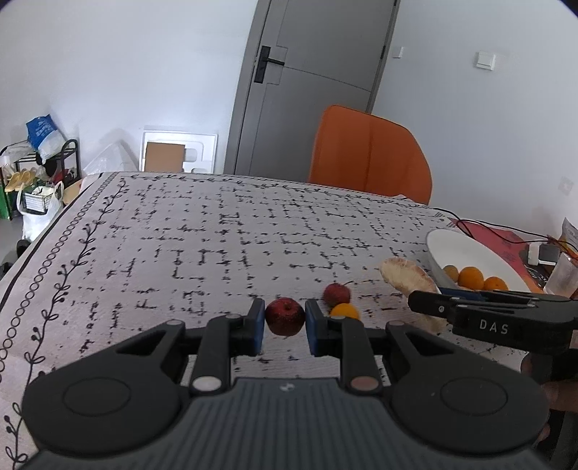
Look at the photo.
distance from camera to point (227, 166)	163.8 centimetres
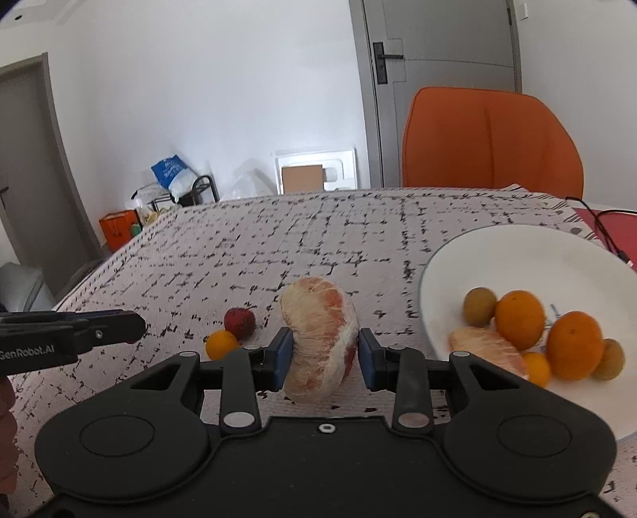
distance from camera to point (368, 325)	21.5 centimetres
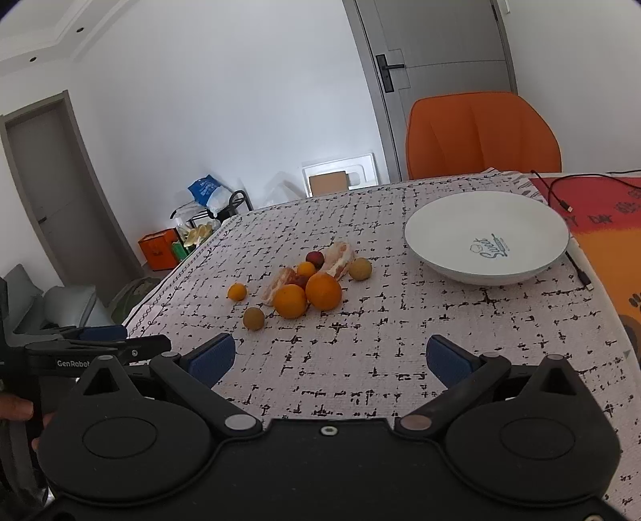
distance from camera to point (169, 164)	205.6 centimetres
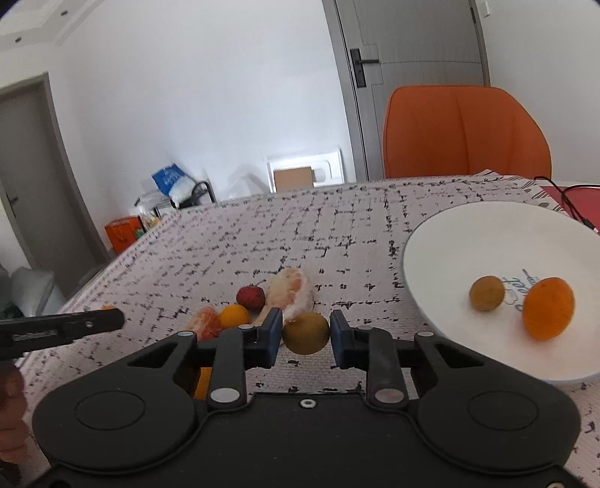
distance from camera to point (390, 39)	118.9 centimetres
